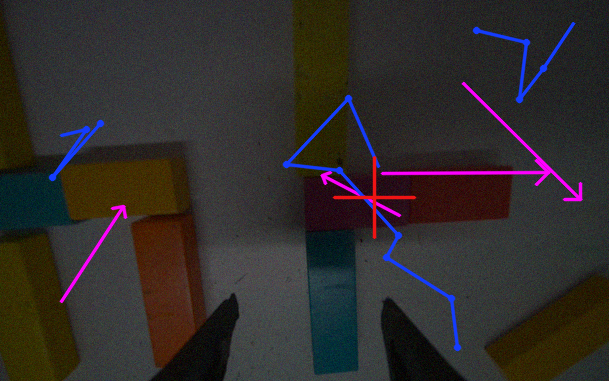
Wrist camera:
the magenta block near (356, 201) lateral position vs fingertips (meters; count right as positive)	+0.030
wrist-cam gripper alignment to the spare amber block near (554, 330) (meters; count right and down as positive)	+0.162, +0.050
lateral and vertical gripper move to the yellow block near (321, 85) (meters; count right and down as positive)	+0.009, -0.083
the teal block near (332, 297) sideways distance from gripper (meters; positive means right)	+0.017
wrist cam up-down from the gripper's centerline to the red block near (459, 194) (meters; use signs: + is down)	-0.031
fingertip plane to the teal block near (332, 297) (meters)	0.027
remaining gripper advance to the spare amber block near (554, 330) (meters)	0.024
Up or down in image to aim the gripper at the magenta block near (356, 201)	up
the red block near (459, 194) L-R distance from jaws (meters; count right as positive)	+0.088
